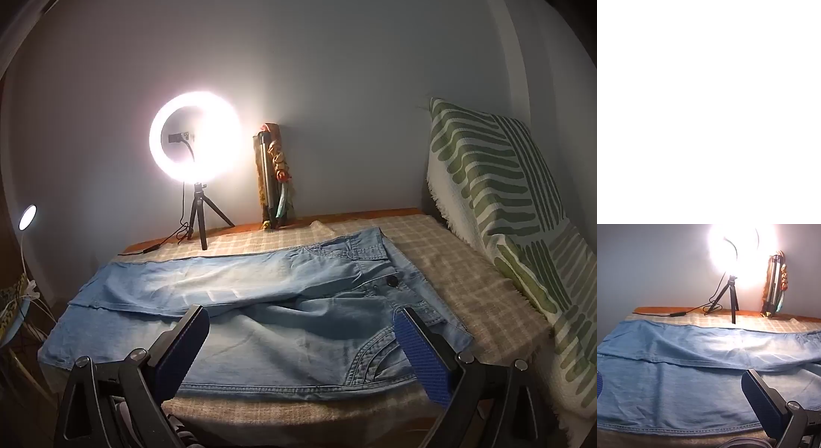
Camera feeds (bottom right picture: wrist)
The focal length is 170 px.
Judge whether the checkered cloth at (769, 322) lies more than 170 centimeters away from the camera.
no
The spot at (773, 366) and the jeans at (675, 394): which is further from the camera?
spot at (773, 366)
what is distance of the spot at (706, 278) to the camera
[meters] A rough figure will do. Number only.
0.73
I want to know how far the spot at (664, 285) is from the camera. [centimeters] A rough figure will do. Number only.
73
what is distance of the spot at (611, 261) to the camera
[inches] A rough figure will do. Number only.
25
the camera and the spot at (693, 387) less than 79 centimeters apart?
yes
